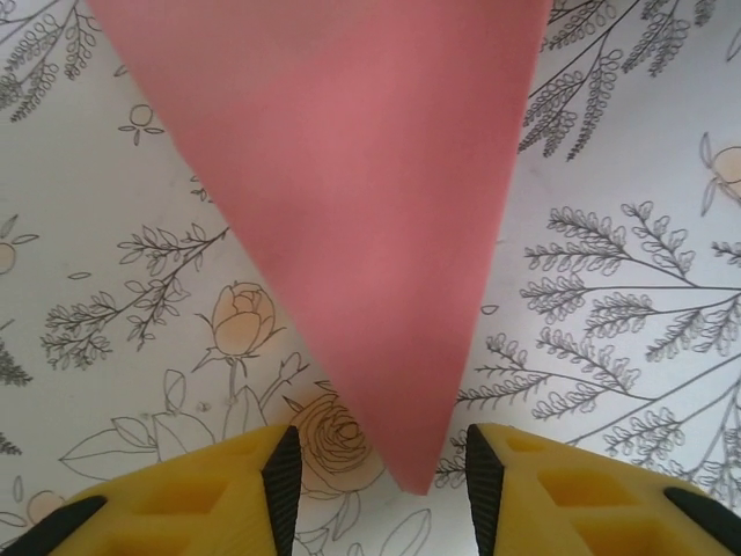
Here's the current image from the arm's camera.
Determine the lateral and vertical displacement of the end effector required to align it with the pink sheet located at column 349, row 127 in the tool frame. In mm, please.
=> 8 left / 57 up
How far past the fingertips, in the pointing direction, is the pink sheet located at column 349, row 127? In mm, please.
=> 47
